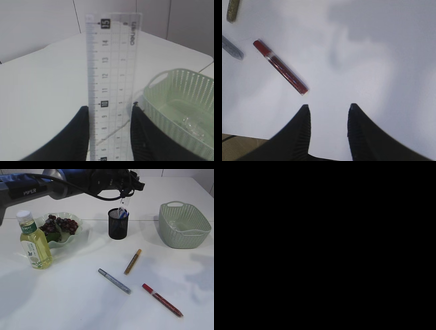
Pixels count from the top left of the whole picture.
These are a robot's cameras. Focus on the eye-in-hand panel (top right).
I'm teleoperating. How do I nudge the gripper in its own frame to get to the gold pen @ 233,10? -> Left 16.8 cm, up 5.4 cm and forward 22.6 cm
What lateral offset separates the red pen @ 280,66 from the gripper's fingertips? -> Left 8.2 cm
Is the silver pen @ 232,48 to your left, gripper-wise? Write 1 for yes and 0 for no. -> 1
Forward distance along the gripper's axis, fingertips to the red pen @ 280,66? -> 17.7 cm
